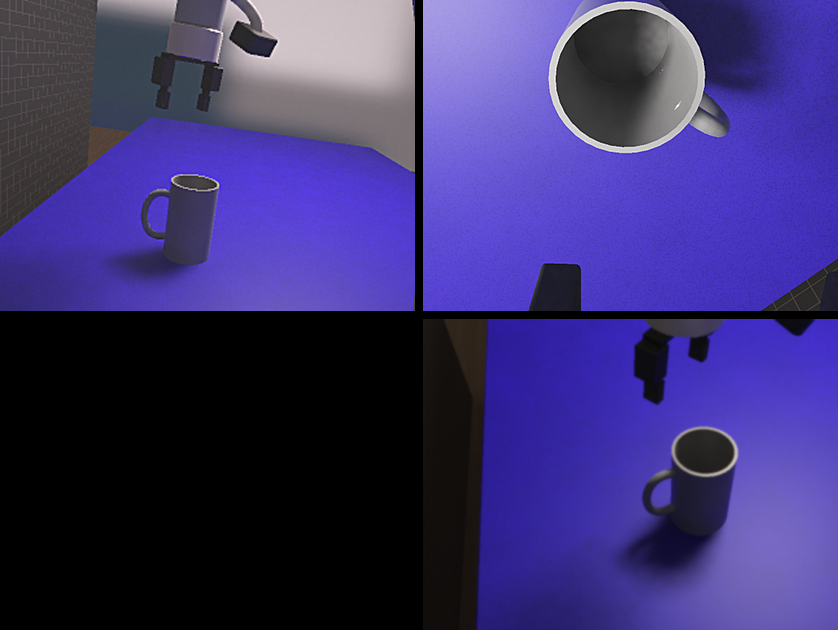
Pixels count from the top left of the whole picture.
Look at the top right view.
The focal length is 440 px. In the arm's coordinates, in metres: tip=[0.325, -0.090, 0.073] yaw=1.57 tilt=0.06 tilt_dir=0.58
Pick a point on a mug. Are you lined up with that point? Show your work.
Mug: at (631, 73)
Going straight down, the gripper lands at: (659, 140)
Gap right in the picture ≈ -0.009 m
Gap up in the picture ≈ 0.003 m
Picture right, in the arm's axes = (cos(yaw), sin(yaw)) = (cos(1.57), sin(1.57)) = (0.001, 1.000)
Picture up, in the arm's axes = (-sin(yaw), cos(yaw)) = (-1.000, 0.001)
Move = gap right × picture right + gap up × picture up = -0.009 × (0.001, 1.000) + 0.003 × (-1.000, 0.001) = (-0.003, -0.009) m
Target = tip + move = (0.325, -0.090) + (-0.003, -0.009) = (0.322, -0.099) m
Length of the move = √((-0.003)² + (-0.009)²) = 0.009 m
Lined up (within 0.02 m)? 0.009 < 0.02, so yes
